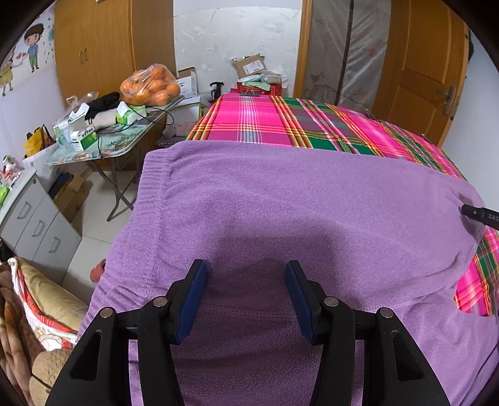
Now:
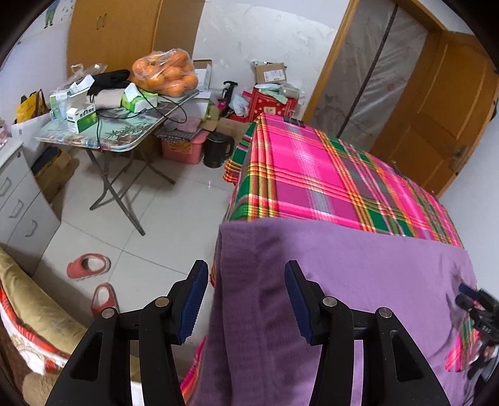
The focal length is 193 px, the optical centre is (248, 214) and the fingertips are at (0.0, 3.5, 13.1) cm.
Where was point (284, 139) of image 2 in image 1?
[234, 106]
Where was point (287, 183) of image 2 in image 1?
[220, 130]
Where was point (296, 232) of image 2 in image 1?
[207, 152]
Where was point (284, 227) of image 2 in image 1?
[194, 148]
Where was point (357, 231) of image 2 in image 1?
[282, 148]
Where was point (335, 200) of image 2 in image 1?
[268, 134]
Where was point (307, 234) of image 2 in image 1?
[219, 152]
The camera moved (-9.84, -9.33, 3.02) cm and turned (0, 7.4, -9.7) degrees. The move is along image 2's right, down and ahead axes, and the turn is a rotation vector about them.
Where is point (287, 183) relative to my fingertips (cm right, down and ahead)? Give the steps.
Same point in image 1: (220, 130)
Lens distortion: small
Corrected for the turn = (220, 130) rotated by (0, -7.4, 9.7) degrees = (209, 122)
Shift in x = 209 - 287 = -78 px
Pixels from centre = 209 - 248 = -39 px
Depth = (focal length * move right - pixels from centre * move ahead) / shift = (193 * (-9.84) - (-39) * 3.02) / (-78) = (-1899.12 - (-117.78)) / (-78) = -1781.34 / (-78) = 22.8 cm
Right of the camera = (x - centre x) * depth / focal length = (287 - 248) * 22.8 / 193 = 4.6 cm
Down from the camera = (y - centre y) * depth / focal length = (183 - 214) * 22.8 / 193 = -3.7 cm
Offset = (right, down, depth) - fingertips = (4.6, -3.7, 22.8) - (0.0, 3.5, 13.1) = (4.6, -7.2, 9.7) cm
Would the fingertips close on that exact spot? no
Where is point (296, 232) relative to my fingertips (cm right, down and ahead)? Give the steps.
Same point in image 1: (207, 152)
Lens distortion: small
Corrected for the turn = (207, 152) rotated by (0, -7.4, 9.7) degrees = (192, 142)
Shift in x = 192 - 296 = -104 px
Pixels from centre = 192 - 248 = -56 px
Depth = (focal length * move right - pixels from centre * move ahead) / shift = (193 * (-9.84) - (-56) * 3.02) / (-104) = (-1899.12 - (-169.12)) / (-104) = -1730 / (-104) = 16.6 cm
Right of the camera = (x - centre x) * depth / focal length = (296 - 248) * 16.6 / 193 = 4.1 cm
Down from the camera = (y - centre y) * depth / focal length = (232 - 214) * 16.6 / 193 = 1.5 cm
Offset = (right, down, depth) - fingertips = (4.1, 1.5, 16.6) - (0.0, 3.5, 13.1) = (4.1, -2.0, 3.5) cm
Would the fingertips close on that exact spot? no
